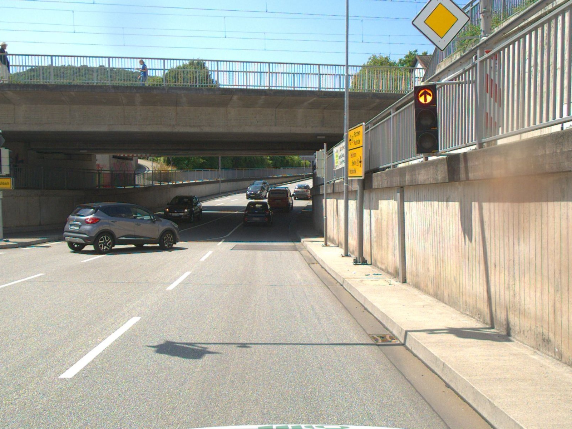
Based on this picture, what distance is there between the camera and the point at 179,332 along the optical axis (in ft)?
23.8

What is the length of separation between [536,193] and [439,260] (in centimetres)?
340

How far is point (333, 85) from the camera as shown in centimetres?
2738

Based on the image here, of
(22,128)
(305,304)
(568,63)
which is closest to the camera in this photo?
(568,63)

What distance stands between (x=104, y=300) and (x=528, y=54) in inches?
282

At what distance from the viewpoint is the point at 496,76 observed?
25.5 feet

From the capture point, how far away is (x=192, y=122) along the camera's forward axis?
28.6 m

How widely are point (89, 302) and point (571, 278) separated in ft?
23.7

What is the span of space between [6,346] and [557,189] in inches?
233

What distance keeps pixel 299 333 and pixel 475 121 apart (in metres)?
3.55

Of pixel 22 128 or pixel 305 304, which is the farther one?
pixel 22 128

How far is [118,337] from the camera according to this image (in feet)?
22.7

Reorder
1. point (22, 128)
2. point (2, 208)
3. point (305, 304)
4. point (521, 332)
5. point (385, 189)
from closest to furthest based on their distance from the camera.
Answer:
1. point (521, 332)
2. point (305, 304)
3. point (385, 189)
4. point (22, 128)
5. point (2, 208)

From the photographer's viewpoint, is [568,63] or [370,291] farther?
[370,291]

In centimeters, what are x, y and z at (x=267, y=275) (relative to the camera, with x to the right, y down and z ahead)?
(-44, 137, 1358)

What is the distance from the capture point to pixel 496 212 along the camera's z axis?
690 cm

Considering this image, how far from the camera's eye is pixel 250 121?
29226 mm

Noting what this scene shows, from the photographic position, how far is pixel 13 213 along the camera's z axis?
30369mm

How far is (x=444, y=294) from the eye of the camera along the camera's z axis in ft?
29.4

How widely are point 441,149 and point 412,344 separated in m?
2.71

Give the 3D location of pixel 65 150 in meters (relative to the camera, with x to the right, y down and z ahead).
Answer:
(-14.41, -4.01, 37.42)

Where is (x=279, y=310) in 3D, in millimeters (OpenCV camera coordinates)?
(-100, 1430, 8991)

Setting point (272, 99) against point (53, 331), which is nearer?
point (53, 331)
